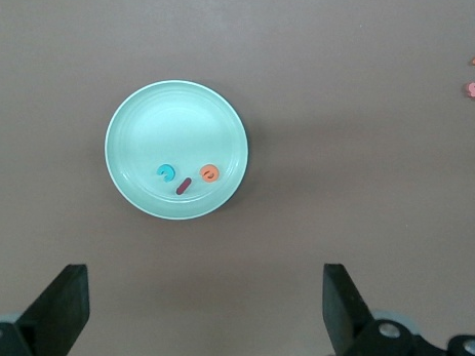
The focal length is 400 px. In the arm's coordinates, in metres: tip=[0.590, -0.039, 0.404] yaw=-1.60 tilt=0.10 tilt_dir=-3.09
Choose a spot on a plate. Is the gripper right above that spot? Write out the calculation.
Plate: pixel (172, 128)
Spot straight below the gripper: (222, 114)
Gap right in the image ≈ -0.070 m
Gap up in the image ≈ -0.019 m
Image right, in the arm's axes = (cos(yaw), sin(yaw)) = (cos(-1.60), sin(-1.60)) = (-0.029, -1.000)
Image up, in the arm's axes = (-sin(yaw), cos(yaw)) = (1.000, -0.029)
Move = gap right · image right + gap up · image up = -0.070 · (-0.029, -1.000) + (-0.019) · (1.000, -0.029) = (-0.017, 0.071) m
Goal = tip + move = (0.590, -0.039) + (-0.017, 0.071) = (0.573, 0.032) m
Distance to move = √((-0.017)² + 0.071²) = 0.073 m
Lined up (within 0.02 m)? 0.073 ≥ 0.02, so no
